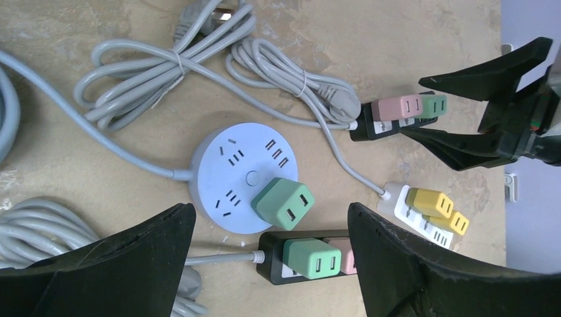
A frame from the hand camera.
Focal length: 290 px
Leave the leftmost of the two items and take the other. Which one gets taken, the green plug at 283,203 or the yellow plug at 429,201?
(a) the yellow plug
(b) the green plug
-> (a)
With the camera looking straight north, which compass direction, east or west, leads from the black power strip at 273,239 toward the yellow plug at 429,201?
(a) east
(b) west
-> (a)
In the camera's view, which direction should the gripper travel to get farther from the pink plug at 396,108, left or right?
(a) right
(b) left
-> (b)
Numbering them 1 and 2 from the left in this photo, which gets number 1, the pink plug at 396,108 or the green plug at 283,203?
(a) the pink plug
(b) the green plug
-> (b)
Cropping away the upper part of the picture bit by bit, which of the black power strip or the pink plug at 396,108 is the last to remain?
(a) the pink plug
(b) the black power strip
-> (b)
